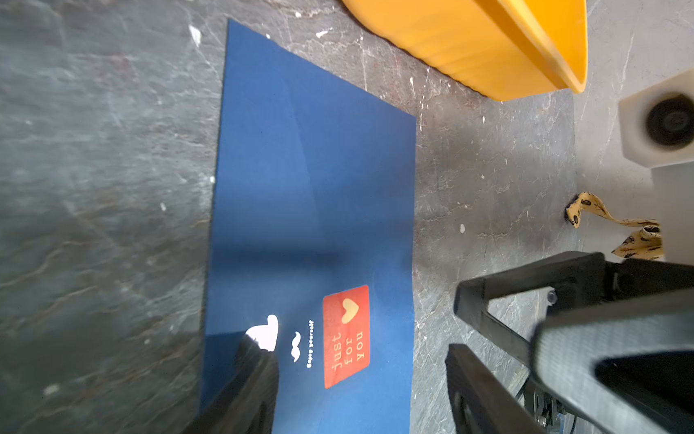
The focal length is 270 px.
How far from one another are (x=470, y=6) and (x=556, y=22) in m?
0.162

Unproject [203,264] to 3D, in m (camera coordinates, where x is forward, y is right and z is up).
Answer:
(0.091, -0.046, -0.014)

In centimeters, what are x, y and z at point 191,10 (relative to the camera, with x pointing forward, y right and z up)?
(9.0, -5.0, 6.2)

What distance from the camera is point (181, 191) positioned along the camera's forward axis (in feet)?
0.288

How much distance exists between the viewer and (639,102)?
0.338 ft

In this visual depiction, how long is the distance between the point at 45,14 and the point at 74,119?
0.024 m

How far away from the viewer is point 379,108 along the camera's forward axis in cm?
14.5

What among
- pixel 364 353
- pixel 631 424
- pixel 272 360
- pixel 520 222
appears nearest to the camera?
pixel 631 424

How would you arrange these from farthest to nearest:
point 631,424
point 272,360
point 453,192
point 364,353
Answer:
point 453,192 > point 364,353 > point 272,360 > point 631,424

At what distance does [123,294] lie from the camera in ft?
0.260

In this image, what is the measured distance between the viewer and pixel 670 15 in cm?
41.5

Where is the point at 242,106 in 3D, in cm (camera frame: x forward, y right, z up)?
(9.9, -3.7, 3.7)

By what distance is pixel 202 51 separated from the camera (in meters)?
0.092

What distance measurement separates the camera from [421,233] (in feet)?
0.548

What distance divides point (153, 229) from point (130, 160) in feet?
0.062

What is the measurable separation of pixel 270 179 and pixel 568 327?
0.101 m

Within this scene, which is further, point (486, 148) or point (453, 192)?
point (486, 148)

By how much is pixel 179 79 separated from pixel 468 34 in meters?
0.139

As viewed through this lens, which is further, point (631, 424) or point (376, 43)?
point (376, 43)

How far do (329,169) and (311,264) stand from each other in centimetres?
4.0

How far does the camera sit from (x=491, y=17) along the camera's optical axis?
0.417 ft

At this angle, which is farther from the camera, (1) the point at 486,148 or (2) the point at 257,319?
(1) the point at 486,148

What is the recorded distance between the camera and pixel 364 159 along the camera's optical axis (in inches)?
5.40
